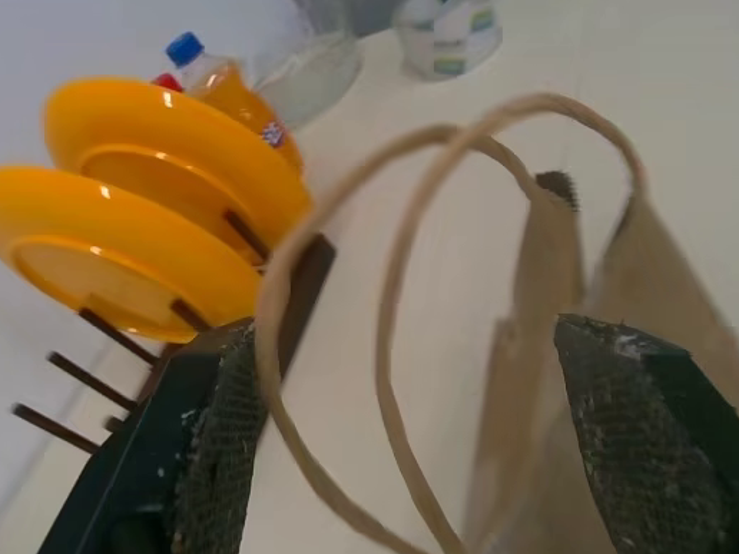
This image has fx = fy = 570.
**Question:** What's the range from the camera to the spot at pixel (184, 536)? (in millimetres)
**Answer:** 61

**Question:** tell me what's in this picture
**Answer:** a gripper is over a white surface with a tan bag with looped handles, two orange-yellow plates in a dark rack, a bottle of orange drink and some clear containers behind.

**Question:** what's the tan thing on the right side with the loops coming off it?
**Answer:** a bag with handles

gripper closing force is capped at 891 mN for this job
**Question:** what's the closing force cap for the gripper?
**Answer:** the closing force is capped at 891 mN.

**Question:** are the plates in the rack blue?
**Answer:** no, they're orange-yellow

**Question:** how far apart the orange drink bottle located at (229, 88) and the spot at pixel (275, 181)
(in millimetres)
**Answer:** 183

